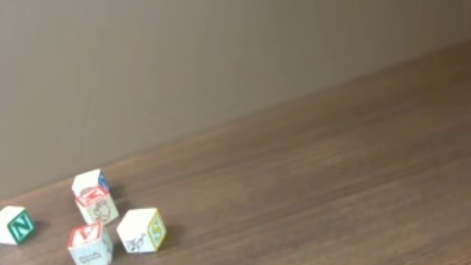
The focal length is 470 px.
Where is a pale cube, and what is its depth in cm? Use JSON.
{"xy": [140, 229], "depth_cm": 42.4}
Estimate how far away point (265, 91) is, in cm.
64.9
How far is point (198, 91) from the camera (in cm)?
62.7
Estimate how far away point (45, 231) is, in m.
0.519
